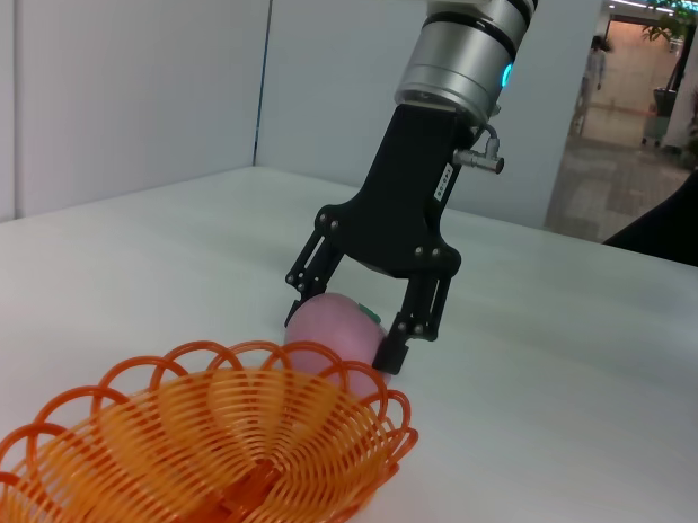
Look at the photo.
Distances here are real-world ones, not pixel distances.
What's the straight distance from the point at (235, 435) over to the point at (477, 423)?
13.2 centimeters
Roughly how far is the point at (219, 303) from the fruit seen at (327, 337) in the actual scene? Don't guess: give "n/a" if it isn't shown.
13.5 centimeters
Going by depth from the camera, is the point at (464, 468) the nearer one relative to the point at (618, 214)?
Yes
